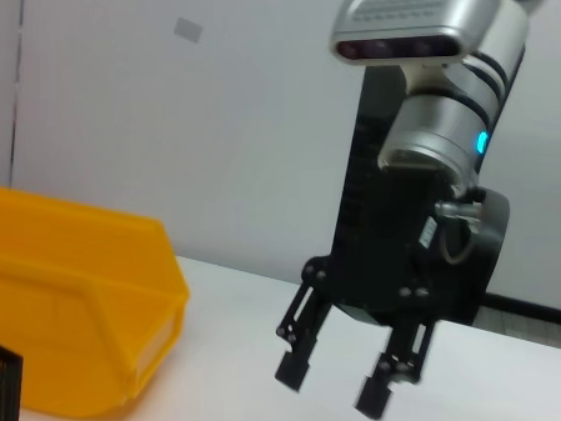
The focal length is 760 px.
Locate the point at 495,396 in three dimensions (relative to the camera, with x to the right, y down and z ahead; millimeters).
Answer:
(193, 167, 696)

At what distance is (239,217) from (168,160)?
108mm

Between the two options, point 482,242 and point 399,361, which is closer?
point 399,361

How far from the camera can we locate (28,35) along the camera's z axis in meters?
0.877

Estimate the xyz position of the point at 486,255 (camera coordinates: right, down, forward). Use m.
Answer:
(0.392, 0.085, 1.460)

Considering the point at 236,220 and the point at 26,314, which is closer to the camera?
the point at 26,314

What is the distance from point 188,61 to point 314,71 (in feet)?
0.476

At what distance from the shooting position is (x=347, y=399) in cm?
65.1

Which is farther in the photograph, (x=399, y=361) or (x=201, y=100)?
(x=201, y=100)

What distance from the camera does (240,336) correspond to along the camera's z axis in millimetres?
730

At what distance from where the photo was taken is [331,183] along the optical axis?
0.876m

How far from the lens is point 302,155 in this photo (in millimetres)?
871

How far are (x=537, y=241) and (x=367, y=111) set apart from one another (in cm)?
113.8

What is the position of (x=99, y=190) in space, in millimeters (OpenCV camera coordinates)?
(-219, -24, 921)

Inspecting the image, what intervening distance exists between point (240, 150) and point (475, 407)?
38.4 centimetres

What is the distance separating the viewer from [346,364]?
2.330 ft

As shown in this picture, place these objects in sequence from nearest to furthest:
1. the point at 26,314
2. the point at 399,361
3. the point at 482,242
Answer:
the point at 399,361 < the point at 26,314 < the point at 482,242

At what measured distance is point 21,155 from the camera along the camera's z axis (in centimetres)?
92.0

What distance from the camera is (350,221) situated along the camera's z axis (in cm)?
198.9

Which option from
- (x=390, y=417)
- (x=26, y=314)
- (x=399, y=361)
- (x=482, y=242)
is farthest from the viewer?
(x=482, y=242)

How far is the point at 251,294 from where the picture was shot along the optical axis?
0.828m

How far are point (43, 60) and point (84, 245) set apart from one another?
33.4 cm

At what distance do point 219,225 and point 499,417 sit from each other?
15.38 inches
